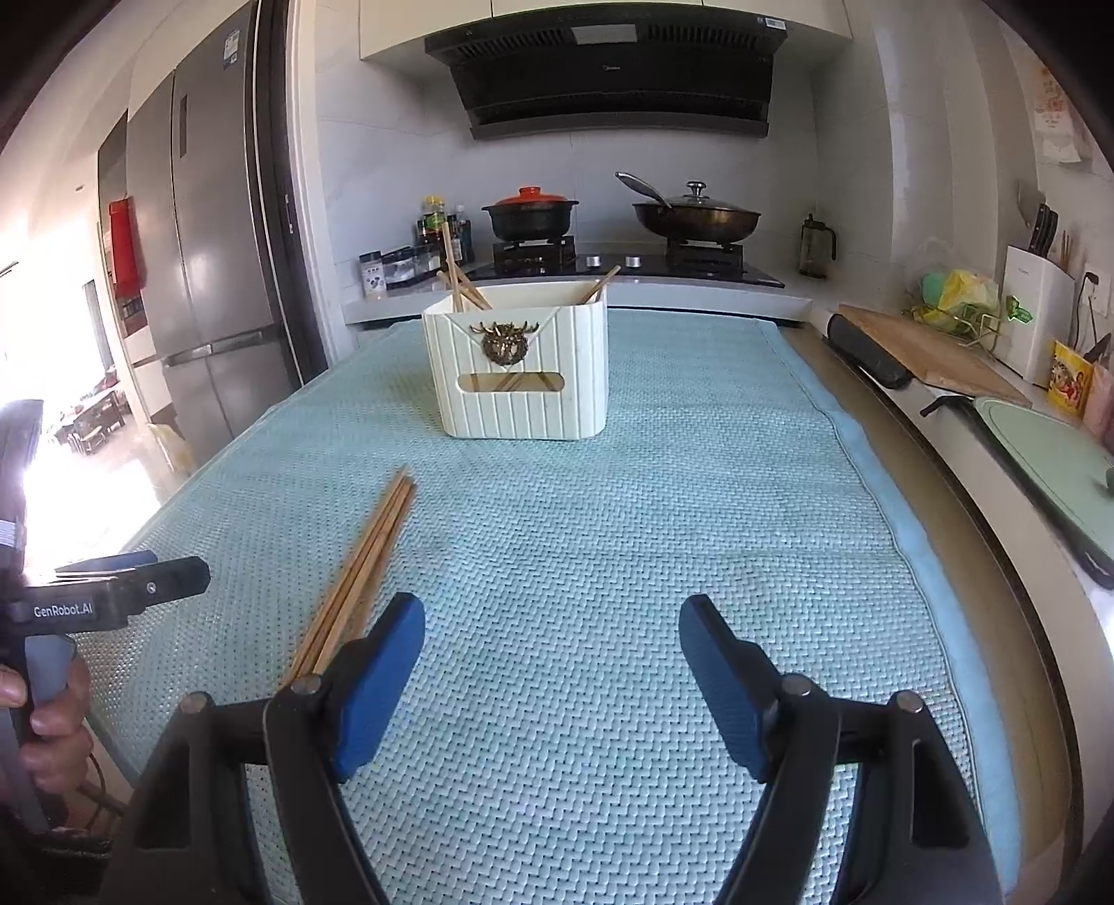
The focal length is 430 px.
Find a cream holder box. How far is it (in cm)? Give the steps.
Pixel: (519, 373)
Opposite edges: (429, 362), (607, 359)
Span in pixels = sqrt((607 - 429)^2 + (362 - 359)^2) = 178 px
Real span: about 15.7 cm
Depth = focal length * real span / span in pixels = 430 * 15.7 / 178 = 37.9 cm
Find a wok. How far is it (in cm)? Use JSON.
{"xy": [697, 218], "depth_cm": 76.9}
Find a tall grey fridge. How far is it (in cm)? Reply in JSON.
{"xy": [209, 279], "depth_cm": 82.0}
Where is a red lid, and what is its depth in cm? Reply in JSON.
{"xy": [530, 198], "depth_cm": 89.6}
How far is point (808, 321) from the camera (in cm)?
67.5
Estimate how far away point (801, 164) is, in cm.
85.9
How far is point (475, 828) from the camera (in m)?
0.136
